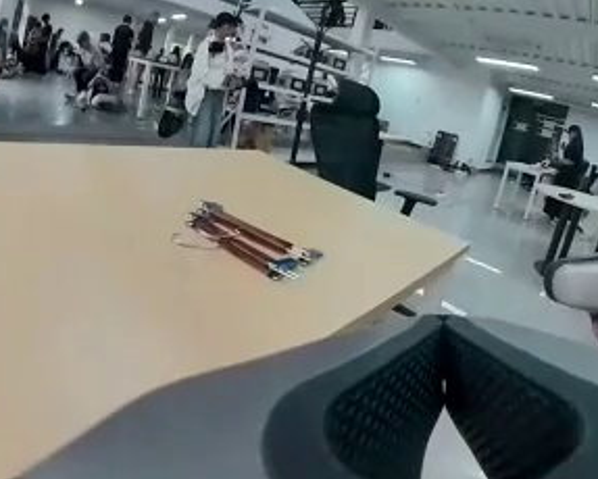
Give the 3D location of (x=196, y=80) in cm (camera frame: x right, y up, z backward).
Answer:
(-103.2, 139.5, -287.5)

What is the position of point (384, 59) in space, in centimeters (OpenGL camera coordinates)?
(123.2, 296.2, -458.5)

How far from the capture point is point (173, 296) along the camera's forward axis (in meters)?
0.468

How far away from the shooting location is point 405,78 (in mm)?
4452

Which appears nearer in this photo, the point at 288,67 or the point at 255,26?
the point at 255,26

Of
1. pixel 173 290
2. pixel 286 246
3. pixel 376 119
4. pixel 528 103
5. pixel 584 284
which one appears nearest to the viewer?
pixel 584 284

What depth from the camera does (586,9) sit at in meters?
1.847

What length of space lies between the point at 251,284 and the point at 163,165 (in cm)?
64.6

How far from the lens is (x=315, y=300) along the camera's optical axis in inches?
19.72

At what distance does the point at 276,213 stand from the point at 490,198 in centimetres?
428.0

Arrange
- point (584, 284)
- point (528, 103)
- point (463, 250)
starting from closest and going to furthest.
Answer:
point (584, 284) → point (463, 250) → point (528, 103)

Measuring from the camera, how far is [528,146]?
3.849 m

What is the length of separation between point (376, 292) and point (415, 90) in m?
4.838

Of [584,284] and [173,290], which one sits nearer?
[584,284]

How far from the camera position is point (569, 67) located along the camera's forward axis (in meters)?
2.898

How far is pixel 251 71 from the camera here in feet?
10.854

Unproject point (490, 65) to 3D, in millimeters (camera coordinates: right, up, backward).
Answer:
(2699, 2576, -3608)

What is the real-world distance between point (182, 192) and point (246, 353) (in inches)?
21.18

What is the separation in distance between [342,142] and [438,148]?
356.8 centimetres

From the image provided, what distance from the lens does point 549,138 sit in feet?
11.695

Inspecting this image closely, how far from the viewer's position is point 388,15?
3953 millimetres

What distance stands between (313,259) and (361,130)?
110.7 centimetres
